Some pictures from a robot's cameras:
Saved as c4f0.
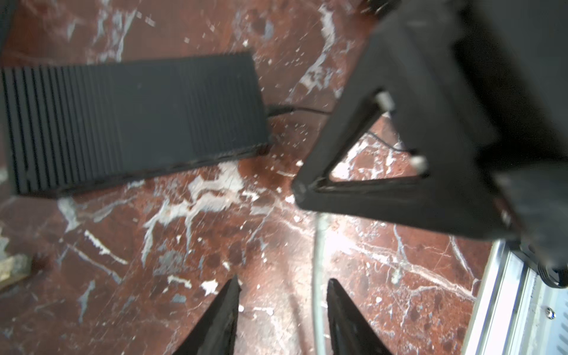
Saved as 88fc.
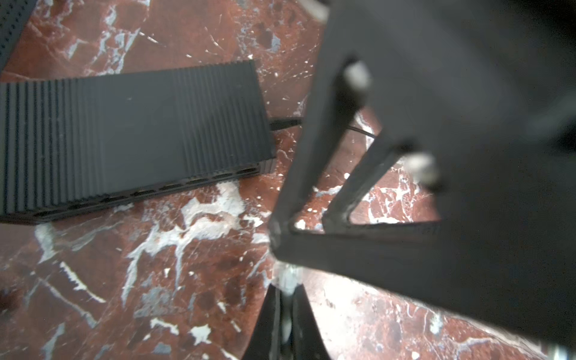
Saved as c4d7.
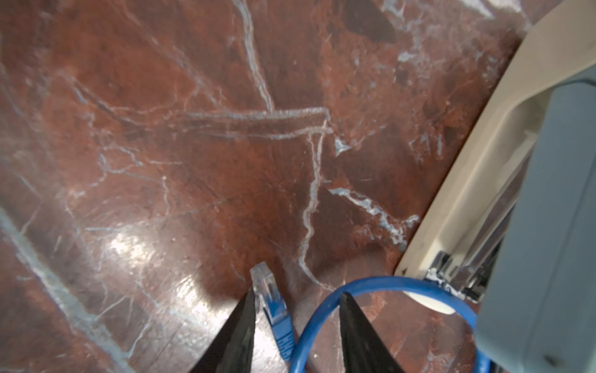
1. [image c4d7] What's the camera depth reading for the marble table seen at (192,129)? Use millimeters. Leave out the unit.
82
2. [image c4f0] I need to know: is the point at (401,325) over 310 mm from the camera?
No.
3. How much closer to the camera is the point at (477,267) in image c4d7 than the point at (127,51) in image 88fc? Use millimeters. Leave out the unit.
50
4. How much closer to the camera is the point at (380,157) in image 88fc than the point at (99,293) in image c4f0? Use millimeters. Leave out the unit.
35
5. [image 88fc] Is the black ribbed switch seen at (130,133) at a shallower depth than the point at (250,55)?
Yes.
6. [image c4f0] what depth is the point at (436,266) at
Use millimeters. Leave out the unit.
186
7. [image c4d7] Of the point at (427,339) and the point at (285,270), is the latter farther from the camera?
No.
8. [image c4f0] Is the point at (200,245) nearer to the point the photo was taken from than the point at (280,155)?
Yes.
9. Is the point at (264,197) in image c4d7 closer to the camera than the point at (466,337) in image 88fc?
Yes.
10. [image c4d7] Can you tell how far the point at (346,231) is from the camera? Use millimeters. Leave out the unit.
105
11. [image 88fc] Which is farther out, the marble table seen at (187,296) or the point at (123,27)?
point at (123,27)
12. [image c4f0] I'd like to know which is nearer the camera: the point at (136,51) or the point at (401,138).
point at (401,138)
